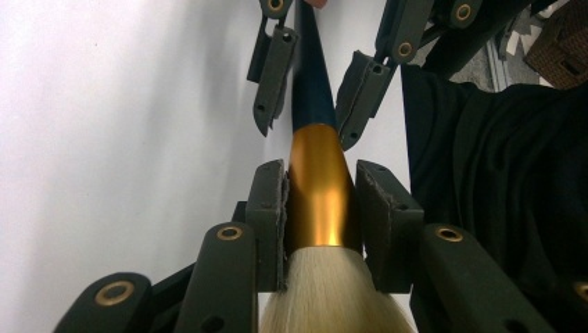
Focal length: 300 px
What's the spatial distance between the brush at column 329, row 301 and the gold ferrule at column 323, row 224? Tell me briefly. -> Approximately 0.02 meters.
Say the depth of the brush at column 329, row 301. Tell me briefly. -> Roughly 0.06 meters.
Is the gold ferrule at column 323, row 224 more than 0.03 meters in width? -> No.
